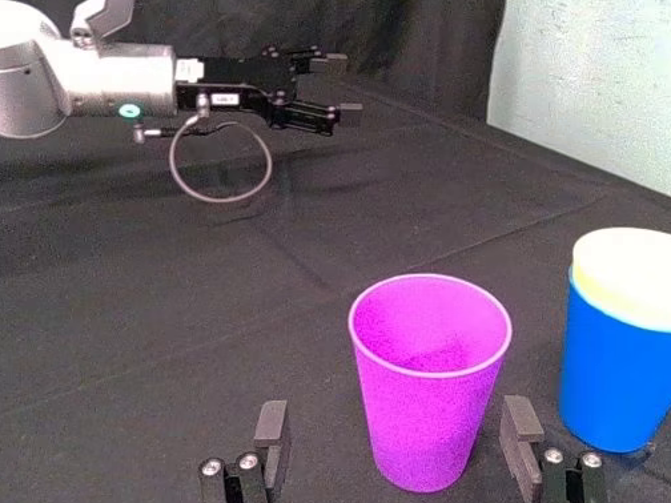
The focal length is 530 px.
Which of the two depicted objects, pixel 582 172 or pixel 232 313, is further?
pixel 582 172

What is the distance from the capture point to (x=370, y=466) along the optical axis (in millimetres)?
244

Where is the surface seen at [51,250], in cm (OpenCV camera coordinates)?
(-22.3, -0.1, 42.2)

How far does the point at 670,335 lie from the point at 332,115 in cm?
29.9

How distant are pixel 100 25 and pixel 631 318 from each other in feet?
1.252

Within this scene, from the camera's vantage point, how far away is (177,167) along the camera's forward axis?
55.7 cm

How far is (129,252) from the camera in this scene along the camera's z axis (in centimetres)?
41.7

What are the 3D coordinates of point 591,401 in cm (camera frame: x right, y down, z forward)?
(11.6, 6.8, 23.1)

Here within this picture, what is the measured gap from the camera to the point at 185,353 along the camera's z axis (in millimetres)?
316

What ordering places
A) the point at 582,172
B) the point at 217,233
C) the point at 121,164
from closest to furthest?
1. the point at 217,233
2. the point at 582,172
3. the point at 121,164

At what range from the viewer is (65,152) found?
0.608 metres

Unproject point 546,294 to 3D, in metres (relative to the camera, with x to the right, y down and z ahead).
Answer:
(0.146, 0.030, 0.354)

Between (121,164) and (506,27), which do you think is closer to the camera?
(121,164)

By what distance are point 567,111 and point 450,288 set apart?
764 mm

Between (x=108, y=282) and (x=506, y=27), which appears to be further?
(x=506, y=27)

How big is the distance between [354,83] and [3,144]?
498mm

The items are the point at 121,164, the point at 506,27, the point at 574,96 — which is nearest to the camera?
the point at 121,164

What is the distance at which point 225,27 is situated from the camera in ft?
2.662

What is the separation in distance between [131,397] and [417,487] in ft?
0.522

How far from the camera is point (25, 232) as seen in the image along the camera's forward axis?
0.449m

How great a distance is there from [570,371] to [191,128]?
33.4 cm

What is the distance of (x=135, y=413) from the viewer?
10.91 inches

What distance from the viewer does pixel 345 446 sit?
0.254 meters
